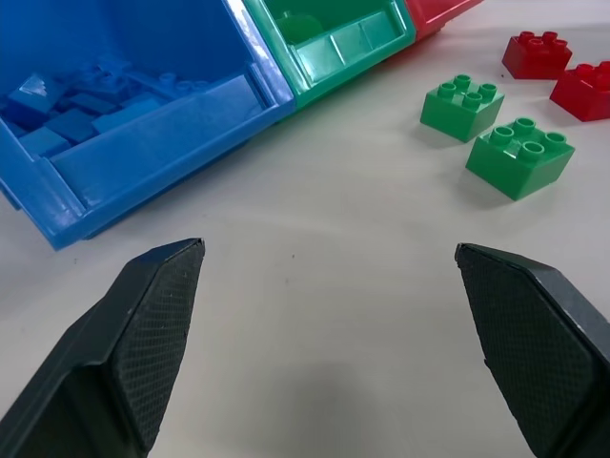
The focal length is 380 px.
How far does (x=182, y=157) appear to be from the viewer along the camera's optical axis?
6.27 inches

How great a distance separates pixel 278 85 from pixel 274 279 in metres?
0.10

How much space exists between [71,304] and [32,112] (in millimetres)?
141

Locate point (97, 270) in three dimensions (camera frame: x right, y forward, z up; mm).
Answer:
(-83, 149, -16)

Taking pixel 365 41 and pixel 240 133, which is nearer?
pixel 240 133

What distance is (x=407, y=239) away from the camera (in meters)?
0.16

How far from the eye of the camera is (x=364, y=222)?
17.1 cm

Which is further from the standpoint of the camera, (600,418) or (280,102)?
(280,102)

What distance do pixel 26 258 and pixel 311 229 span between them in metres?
0.12

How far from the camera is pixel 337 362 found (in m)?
0.12

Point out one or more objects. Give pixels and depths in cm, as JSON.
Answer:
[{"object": "blue bin", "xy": [144, 144], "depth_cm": 15.2}]

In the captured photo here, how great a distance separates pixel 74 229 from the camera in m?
0.14

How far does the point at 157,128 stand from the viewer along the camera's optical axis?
0.15 m

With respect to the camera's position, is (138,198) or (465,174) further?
(465,174)

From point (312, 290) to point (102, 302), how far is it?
0.09 metres

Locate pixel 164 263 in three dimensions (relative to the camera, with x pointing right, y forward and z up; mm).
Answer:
(-29, 77, -7)

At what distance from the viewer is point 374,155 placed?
0.21 meters

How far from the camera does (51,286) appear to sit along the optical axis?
143mm
